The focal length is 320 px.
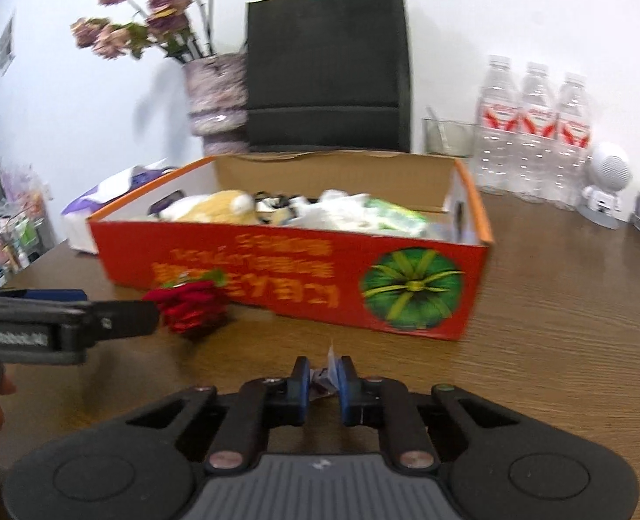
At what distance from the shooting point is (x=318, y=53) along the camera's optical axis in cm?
41.1

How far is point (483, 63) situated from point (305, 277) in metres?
0.48

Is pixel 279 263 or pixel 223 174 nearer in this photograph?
pixel 279 263

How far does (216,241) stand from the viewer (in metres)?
0.20

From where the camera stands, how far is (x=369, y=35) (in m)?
0.36

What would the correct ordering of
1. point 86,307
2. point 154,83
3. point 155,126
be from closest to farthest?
point 86,307 → point 154,83 → point 155,126

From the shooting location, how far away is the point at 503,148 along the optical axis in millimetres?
418

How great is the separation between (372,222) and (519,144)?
33.0 centimetres

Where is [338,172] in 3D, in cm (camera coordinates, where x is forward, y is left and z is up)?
(39.1, -2.2, 10.8)

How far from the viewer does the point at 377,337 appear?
0.657ft

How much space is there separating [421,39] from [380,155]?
0.882ft

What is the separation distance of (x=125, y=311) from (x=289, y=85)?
17.16 inches

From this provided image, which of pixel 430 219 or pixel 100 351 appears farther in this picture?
pixel 430 219

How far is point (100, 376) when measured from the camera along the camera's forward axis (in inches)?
6.93

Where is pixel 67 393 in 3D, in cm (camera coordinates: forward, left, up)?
(16.0, 17.7, -8.7)

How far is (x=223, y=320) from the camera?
22.4cm

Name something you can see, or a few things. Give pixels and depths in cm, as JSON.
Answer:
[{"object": "red flower", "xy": [191, 305], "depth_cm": 19.1}, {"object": "red box", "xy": [278, 257], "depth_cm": 19.6}]

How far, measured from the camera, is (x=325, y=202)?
0.833ft
